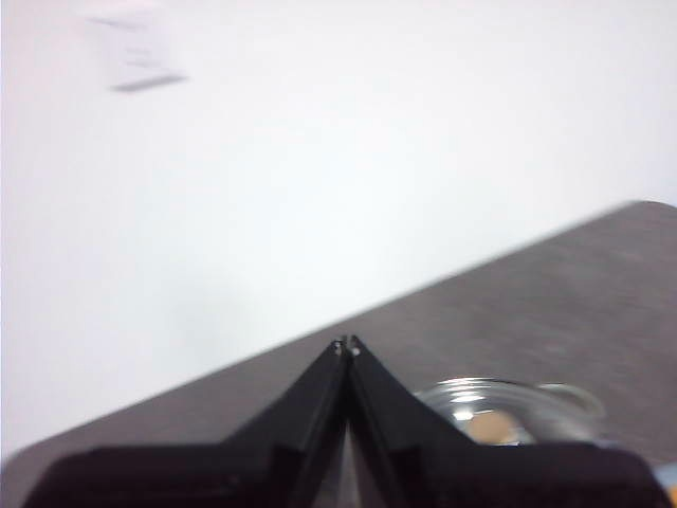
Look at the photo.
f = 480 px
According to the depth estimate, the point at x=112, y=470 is 5.4 cm from the camera.
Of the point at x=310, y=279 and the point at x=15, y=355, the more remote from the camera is the point at x=310, y=279.
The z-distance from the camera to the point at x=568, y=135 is 97.5 cm.
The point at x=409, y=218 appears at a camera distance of 89.2 cm.
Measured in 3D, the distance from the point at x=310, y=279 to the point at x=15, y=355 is 45.2 cm.
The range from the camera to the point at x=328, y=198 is 81.5 cm.
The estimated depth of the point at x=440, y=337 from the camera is 81.1 cm.
